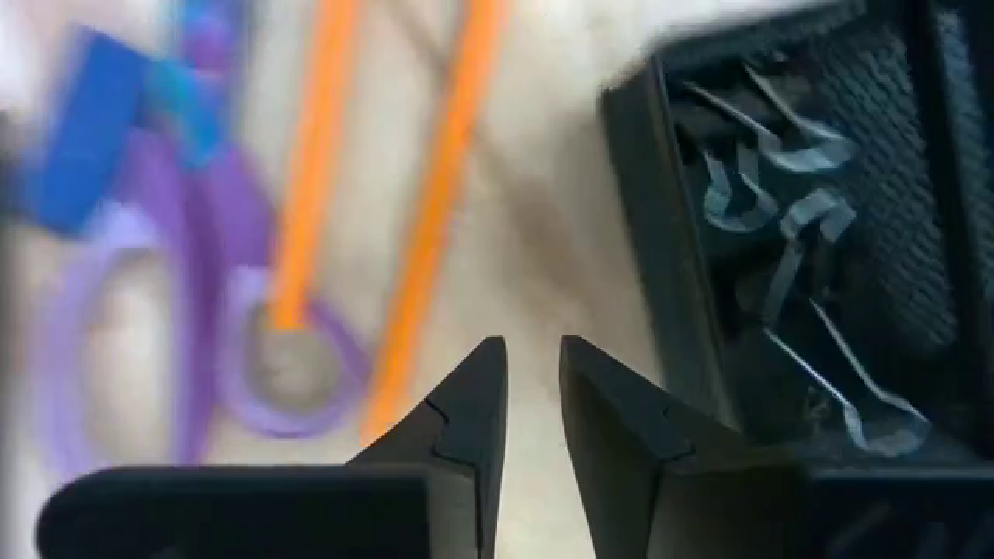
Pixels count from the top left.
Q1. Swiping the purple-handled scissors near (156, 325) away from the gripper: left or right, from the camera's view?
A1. left

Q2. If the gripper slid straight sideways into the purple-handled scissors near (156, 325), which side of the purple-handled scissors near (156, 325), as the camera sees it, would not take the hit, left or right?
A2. left

